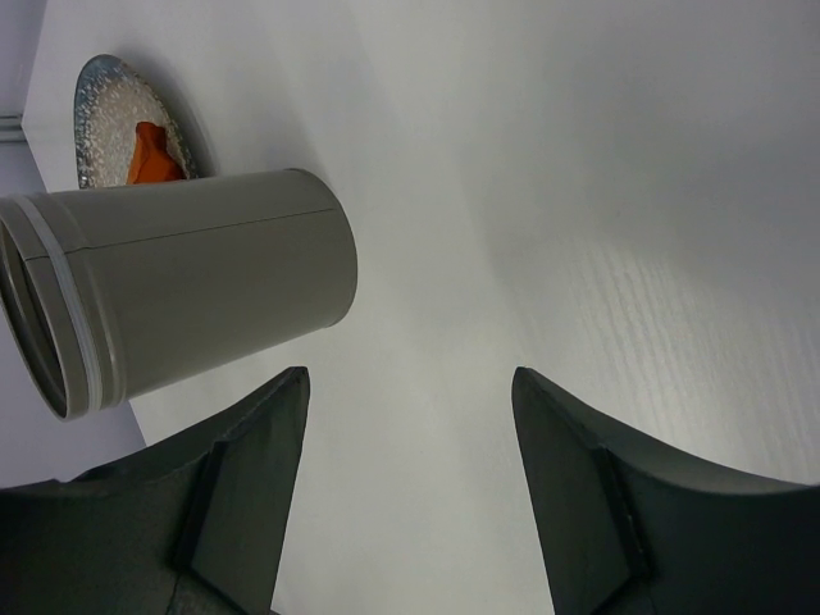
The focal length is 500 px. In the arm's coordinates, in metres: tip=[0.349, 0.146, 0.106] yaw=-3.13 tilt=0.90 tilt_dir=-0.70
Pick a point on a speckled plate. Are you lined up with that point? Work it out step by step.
Speckled plate: at (115, 99)
Where the gripper would land if lowered straight down: (564, 304)
Error right in the picture ≈ -0.430 m
Error up in the picture ≈ 0.105 m
Picture right, in the arm's axes = (cos(yaw), sin(yaw)) = (cos(-3.13), sin(-3.13)) = (-1.000, -0.012)
Picture up, in the arm's axes = (-sin(yaw), cos(yaw)) = (0.012, -1.000)
Move = error right × picture right + error up × picture up = -0.430 × (-1.000, -0.012) + 0.105 × (0.012, -1.000) = (0.431, -0.100) m
Goal = tip + move = (0.349, 0.146) + (0.431, -0.100) = (0.780, 0.046) m
Length of the move = √(0.431² + (-0.100)²) = 0.442 m
Lined up (within 0.02 m)? 0.442 ≥ 0.02, so no
